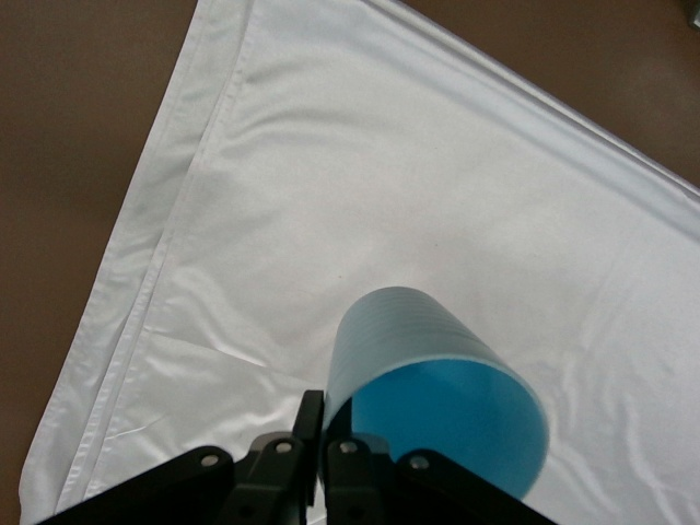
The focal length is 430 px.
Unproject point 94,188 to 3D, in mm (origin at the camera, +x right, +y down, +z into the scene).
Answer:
(-234, -71, 380)

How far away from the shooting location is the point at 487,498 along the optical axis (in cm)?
9.7

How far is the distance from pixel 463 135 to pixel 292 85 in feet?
0.54

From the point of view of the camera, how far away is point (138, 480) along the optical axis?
0.10 meters

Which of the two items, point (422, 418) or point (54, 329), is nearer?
point (422, 418)

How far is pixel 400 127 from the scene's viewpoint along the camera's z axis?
1.286 feet

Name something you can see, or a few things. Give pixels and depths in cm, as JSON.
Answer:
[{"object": "blue cup", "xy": [439, 383], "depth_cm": 21.7}, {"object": "cloth", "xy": [383, 163], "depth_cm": 40.0}]

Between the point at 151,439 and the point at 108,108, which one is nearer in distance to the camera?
the point at 108,108

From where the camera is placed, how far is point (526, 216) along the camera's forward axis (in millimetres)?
431

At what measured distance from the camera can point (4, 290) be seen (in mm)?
397

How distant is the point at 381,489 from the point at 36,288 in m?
0.43

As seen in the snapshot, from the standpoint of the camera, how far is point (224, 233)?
0.40 meters

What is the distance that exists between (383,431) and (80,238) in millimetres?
342

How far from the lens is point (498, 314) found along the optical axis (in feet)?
1.51

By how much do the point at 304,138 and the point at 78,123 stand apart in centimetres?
19.5

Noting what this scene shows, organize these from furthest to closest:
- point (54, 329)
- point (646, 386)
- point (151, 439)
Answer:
point (646, 386)
point (151, 439)
point (54, 329)

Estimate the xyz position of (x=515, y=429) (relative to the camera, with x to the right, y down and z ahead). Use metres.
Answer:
(0.062, 0.062, 0.161)

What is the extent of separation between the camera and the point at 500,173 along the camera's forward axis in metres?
0.41
